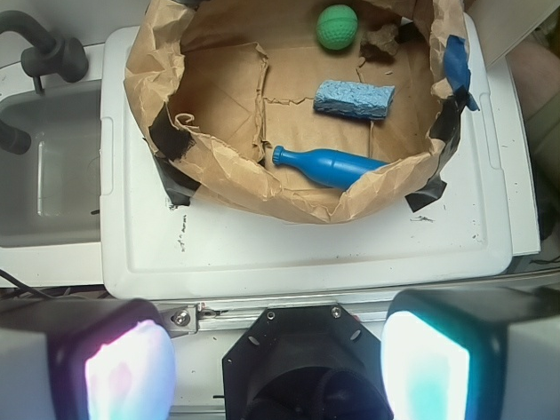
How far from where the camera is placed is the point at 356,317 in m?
0.28

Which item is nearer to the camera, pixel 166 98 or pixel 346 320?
pixel 166 98

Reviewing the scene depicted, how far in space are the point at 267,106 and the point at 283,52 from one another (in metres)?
0.07

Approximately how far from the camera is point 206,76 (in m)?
0.31

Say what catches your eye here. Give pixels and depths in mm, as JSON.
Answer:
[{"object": "white tabletop", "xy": [308, 254], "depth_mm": 294}]

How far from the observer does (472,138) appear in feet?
1.02

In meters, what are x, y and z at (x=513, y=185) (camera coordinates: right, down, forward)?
(0.252, -0.027, 0.309)

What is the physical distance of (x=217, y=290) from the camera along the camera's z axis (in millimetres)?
289

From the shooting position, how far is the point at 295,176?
297 mm

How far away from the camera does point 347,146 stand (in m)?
0.30

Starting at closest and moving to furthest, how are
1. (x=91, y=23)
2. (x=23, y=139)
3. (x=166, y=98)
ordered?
(x=166, y=98) → (x=23, y=139) → (x=91, y=23)

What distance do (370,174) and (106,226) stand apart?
26.8cm

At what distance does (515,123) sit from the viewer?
12.46 inches

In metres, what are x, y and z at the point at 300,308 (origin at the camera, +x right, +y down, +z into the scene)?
(0.020, 0.093, 0.277)

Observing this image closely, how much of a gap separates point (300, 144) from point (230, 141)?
0.233ft

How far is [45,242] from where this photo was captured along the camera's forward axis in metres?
0.31

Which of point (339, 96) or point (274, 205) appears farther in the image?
point (339, 96)

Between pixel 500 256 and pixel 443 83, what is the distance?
20.4 cm
